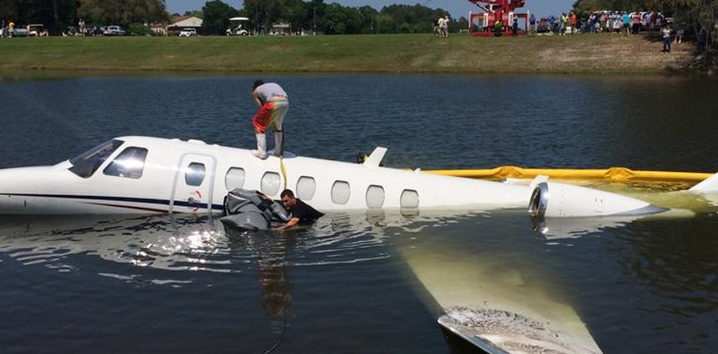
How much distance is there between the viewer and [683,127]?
39906mm

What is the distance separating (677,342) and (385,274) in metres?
6.08

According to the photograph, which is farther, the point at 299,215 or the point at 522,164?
the point at 522,164

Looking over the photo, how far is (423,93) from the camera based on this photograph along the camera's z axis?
5844 cm

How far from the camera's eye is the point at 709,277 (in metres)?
17.0

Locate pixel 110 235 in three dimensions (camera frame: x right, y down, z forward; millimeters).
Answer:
(-6308, 1487, 19906)

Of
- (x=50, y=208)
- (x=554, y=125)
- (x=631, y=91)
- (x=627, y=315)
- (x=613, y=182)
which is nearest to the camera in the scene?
(x=627, y=315)

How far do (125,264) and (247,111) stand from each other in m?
30.3

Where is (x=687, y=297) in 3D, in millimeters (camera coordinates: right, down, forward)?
(6652, 2448, 15859)

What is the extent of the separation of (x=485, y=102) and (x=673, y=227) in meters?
32.2

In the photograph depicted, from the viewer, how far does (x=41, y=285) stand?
54.1ft

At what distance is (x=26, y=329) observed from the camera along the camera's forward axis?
46.7 feet

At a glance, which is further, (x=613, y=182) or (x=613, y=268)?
(x=613, y=182)

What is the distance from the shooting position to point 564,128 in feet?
132

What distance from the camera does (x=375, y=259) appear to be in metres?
18.2

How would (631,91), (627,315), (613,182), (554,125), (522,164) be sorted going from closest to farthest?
(627,315) < (613,182) < (522,164) < (554,125) < (631,91)

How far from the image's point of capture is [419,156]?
109ft

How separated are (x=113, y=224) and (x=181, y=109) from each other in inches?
1148

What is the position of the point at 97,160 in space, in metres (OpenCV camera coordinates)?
(-6.98, -0.44, 20.89)

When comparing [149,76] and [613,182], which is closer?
[613,182]

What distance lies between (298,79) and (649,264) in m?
58.0

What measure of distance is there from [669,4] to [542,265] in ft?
197

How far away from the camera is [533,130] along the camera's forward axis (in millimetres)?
39875
